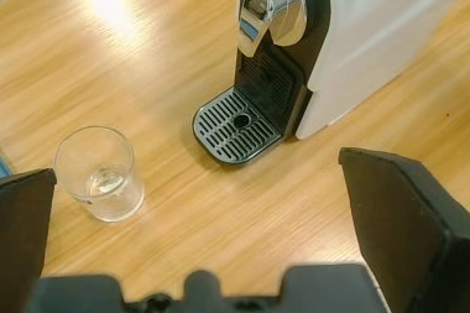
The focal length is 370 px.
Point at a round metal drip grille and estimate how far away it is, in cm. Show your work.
Position in the image: (230, 129)
Edge pixels: (207, 103), (255, 155)
Apparent size = √((255 − 207)² + (155 − 103)²) = 71 px
Physical size ≈ 8.1 cm
Depth = focal length × physical size ÷ apparent size = 370 × 8.1 ÷ 71 = 42.2 cm
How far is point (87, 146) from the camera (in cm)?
38.2
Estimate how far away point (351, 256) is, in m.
0.374
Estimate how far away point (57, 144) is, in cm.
42.9
